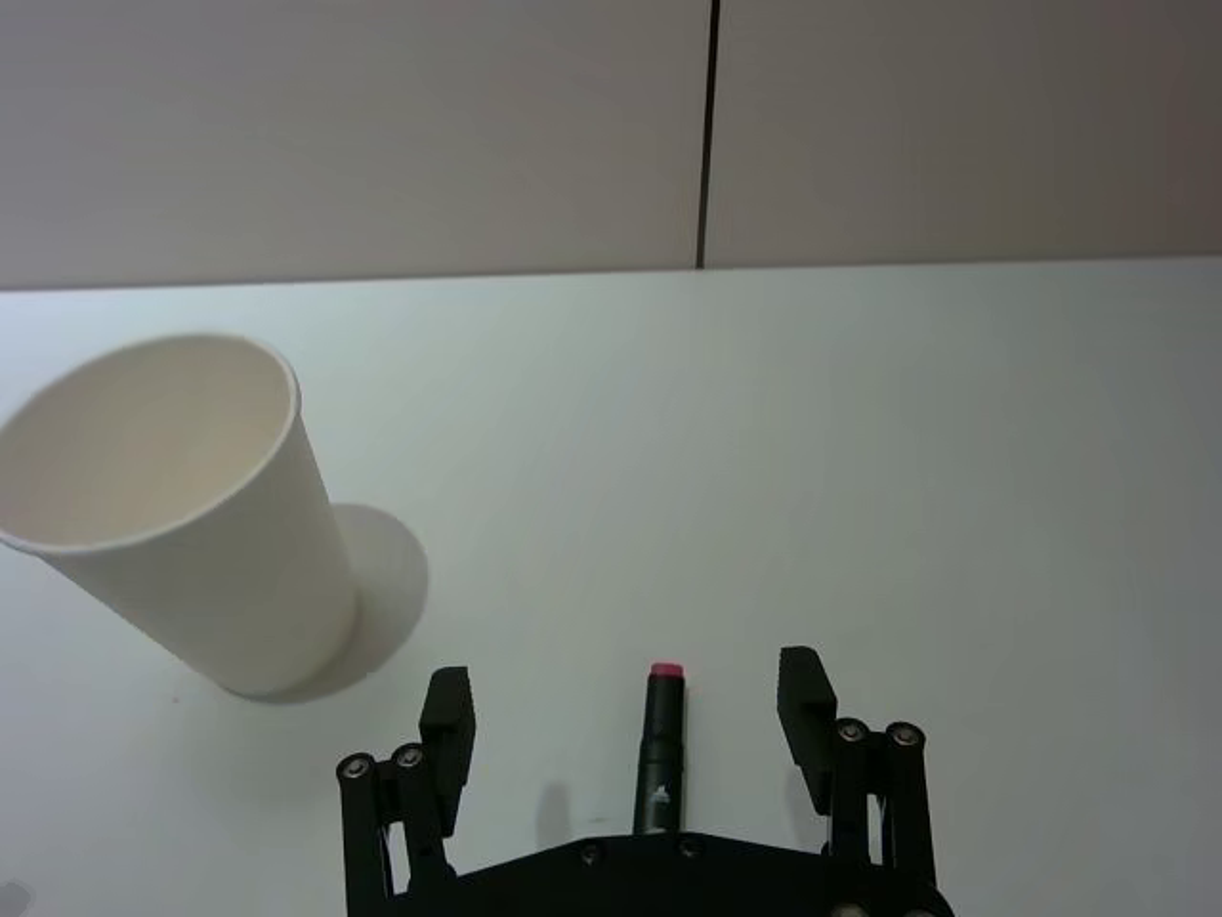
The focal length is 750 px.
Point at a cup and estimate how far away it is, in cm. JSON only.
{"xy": [191, 518], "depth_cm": 21.1}
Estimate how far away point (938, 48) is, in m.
0.377
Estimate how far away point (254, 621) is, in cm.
26.4
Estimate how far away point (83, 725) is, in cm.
30.7
